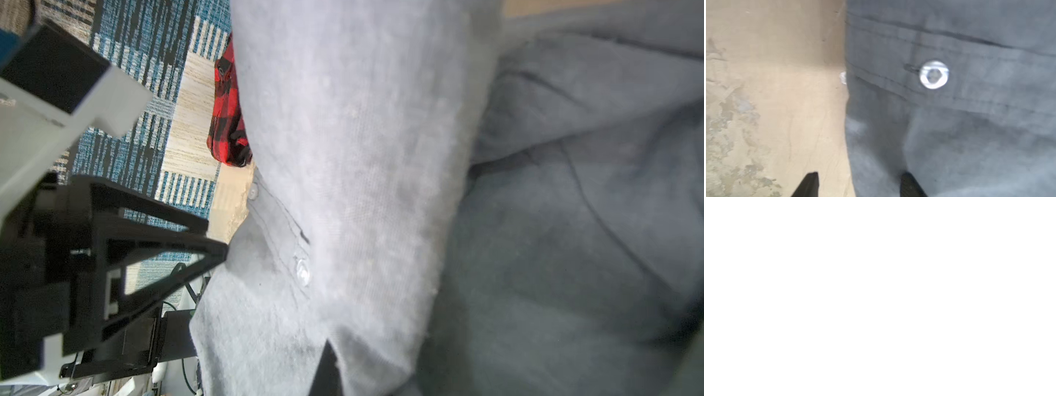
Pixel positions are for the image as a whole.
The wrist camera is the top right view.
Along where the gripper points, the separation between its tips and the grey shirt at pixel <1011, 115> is 0.010 meters.
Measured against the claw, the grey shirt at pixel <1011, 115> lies right.
